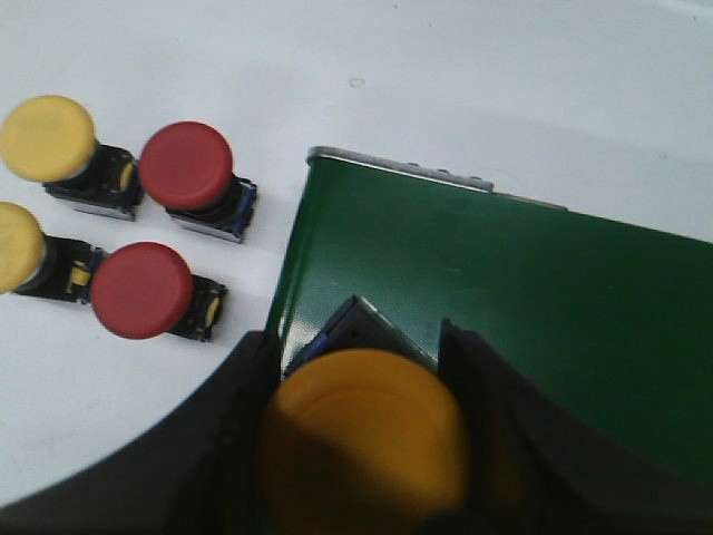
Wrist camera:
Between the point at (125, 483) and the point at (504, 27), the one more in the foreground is the point at (125, 483).
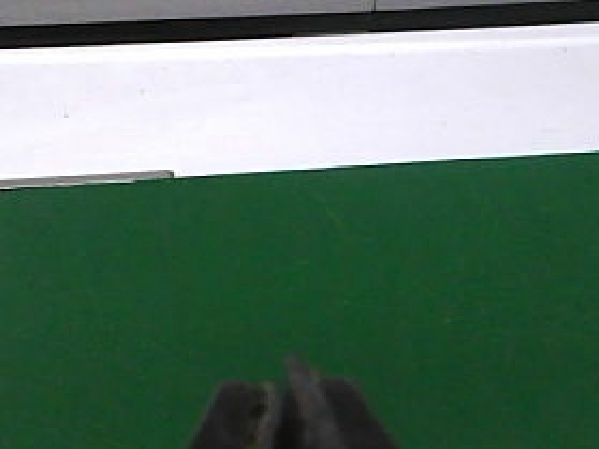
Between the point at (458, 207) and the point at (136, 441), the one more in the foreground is the point at (136, 441).
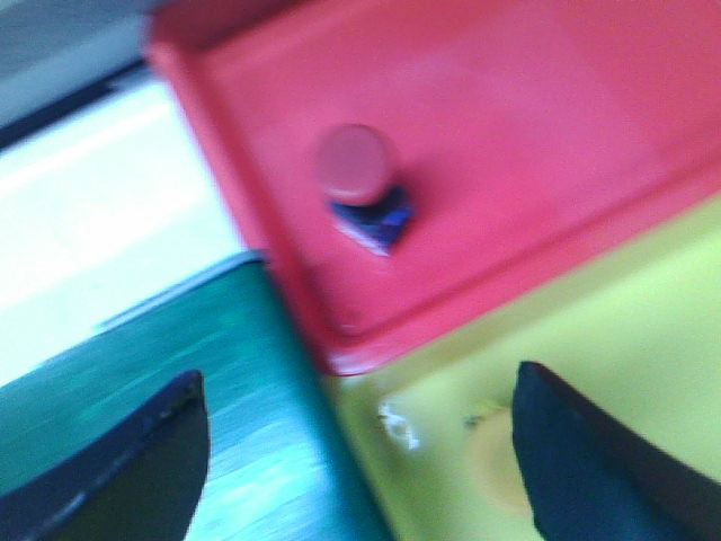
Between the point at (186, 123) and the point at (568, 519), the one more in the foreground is the point at (568, 519).
